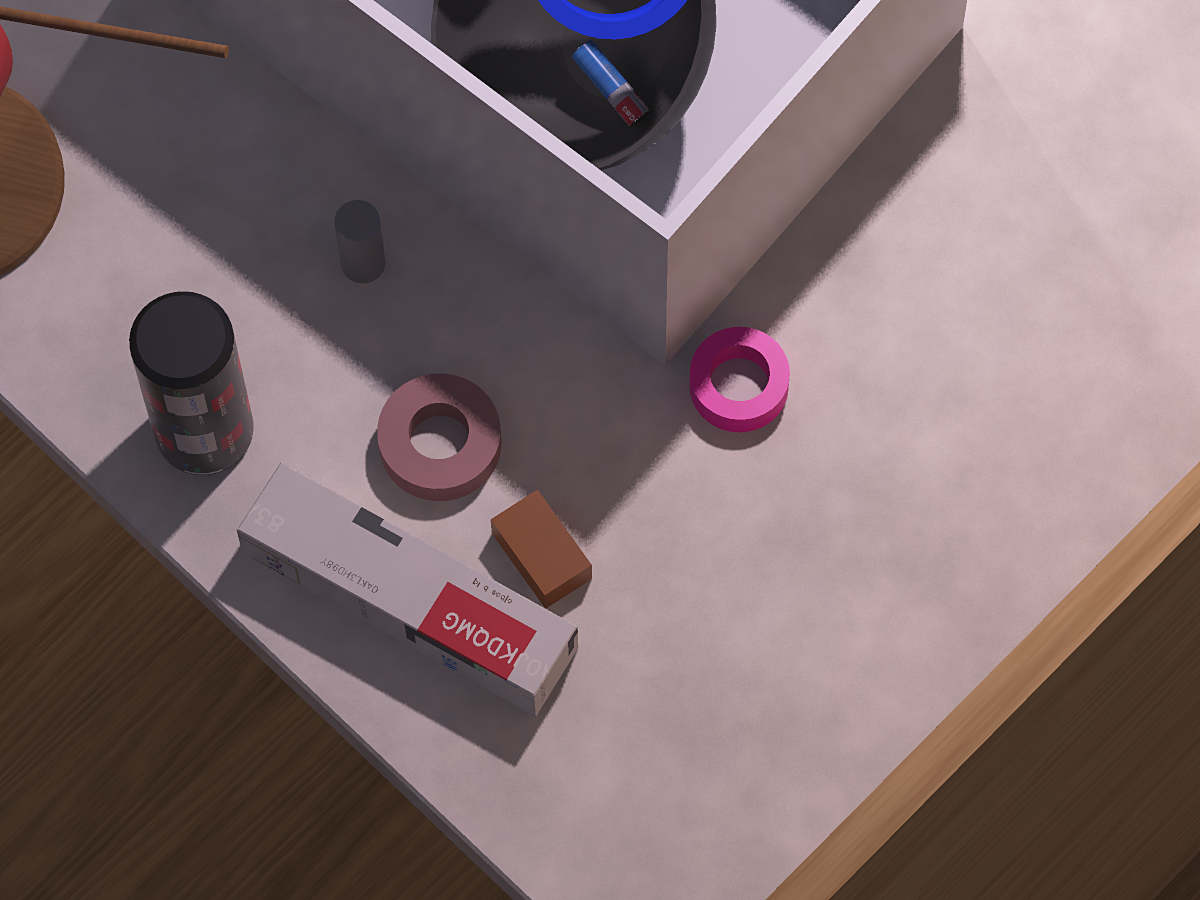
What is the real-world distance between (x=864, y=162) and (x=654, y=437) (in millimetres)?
197

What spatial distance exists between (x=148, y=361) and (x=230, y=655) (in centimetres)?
88.5

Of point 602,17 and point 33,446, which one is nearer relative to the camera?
point 602,17

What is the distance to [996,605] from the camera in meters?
2.33

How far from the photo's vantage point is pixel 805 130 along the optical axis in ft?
7.56

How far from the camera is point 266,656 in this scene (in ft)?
7.65

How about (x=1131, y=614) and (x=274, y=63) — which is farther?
(x=274, y=63)

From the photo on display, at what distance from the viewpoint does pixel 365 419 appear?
236.7 cm

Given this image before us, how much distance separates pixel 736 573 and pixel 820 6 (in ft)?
1.09

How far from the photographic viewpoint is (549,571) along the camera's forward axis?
231.2 centimetres

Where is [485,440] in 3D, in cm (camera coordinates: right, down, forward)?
(-6.0, -0.5, 234.2)

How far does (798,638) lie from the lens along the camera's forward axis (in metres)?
2.32

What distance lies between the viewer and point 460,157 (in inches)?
92.11

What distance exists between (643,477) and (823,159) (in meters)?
0.20

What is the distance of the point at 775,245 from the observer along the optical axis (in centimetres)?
240.1

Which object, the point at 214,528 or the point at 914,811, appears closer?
the point at 914,811

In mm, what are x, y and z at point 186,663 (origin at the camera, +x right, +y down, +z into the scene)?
(-289, 149, 3097)
